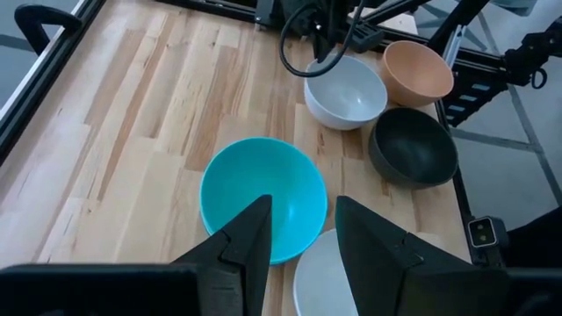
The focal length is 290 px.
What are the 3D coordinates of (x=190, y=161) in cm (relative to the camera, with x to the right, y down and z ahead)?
(-14.7, 0.1, 45.1)

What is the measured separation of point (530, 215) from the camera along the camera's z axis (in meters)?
1.673

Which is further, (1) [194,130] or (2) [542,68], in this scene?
(2) [542,68]

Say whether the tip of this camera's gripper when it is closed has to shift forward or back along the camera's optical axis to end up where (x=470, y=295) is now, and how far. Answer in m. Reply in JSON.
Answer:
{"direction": "back", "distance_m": 0.067}

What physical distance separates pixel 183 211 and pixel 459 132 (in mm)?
2027

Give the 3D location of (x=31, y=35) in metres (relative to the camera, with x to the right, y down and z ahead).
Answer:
(-0.450, -0.224, 0.504)

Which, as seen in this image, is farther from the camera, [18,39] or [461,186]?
[18,39]

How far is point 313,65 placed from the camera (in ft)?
1.688

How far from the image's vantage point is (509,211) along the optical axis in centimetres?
166.0

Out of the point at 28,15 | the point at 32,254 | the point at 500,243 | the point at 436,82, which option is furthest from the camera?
the point at 436,82

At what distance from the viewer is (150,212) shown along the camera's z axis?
40.1cm

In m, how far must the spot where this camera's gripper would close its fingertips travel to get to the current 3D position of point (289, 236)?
0.261

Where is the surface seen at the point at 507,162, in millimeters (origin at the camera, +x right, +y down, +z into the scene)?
(1491, 15, 1862)

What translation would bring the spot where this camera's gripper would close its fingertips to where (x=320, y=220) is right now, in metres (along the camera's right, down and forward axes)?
(0.034, 0.052, 0.226)

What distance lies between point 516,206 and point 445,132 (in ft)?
5.463

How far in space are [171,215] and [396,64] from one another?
52.8 centimetres

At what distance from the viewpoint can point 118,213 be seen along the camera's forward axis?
391 mm

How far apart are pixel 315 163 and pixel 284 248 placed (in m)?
0.195

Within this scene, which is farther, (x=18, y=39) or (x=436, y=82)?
(x=18, y=39)

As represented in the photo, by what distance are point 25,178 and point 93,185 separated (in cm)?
8.6

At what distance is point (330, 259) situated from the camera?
39.8cm

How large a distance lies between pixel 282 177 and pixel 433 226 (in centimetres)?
29.2

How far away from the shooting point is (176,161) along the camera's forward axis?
44.5cm

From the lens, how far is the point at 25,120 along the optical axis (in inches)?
16.53

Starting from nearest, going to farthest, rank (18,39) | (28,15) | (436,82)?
(28,15)
(436,82)
(18,39)

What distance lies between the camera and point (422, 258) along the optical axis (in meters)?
0.062

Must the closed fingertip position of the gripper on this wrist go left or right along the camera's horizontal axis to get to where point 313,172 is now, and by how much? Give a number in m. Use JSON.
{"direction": "right", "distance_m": 0.030}
